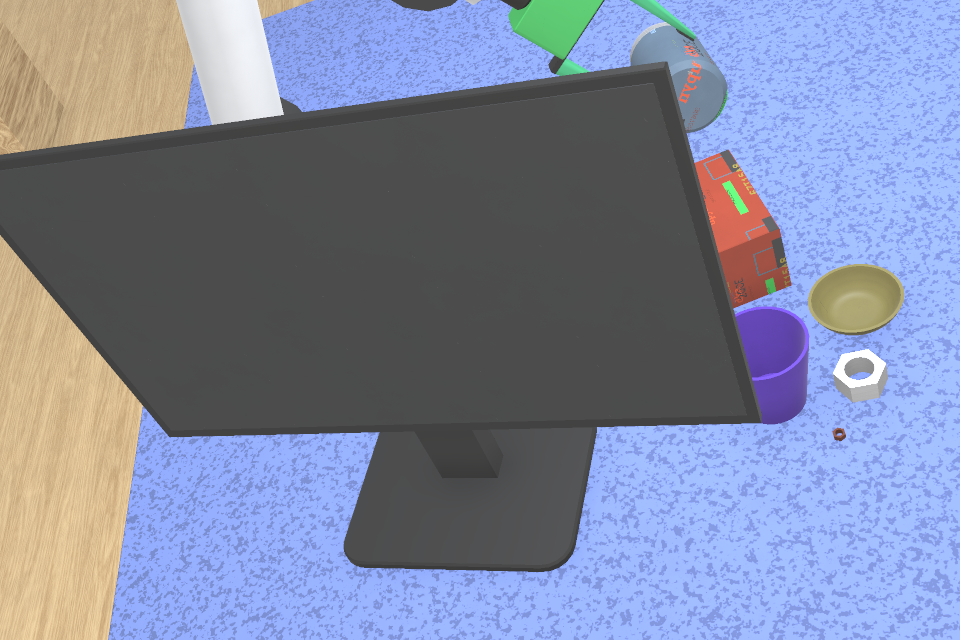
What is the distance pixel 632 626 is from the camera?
0.959 m

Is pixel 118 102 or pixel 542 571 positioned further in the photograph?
pixel 118 102

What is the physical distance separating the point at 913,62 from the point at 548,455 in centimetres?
60.7

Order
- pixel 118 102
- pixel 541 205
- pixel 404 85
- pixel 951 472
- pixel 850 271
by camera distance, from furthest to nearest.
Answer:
pixel 118 102 → pixel 404 85 → pixel 850 271 → pixel 951 472 → pixel 541 205

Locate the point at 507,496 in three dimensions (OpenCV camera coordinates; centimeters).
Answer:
(2.4, 15.7, 107.4)

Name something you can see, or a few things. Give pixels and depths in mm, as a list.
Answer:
- monitor (408, 293): 904 mm
- cup (772, 354): 1063 mm

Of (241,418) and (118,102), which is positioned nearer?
(241,418)

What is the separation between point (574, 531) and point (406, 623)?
0.537 feet

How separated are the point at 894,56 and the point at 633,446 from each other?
56.3 cm

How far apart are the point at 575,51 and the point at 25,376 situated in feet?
6.256

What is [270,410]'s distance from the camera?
1069 mm

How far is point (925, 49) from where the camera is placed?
4.291ft

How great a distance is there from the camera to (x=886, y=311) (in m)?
1.079

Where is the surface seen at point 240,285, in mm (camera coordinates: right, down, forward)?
(-187, -27, 941)

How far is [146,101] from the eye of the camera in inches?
143.23

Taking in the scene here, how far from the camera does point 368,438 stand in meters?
1.190

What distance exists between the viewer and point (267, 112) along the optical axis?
4.213ft

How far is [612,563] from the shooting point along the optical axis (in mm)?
1004
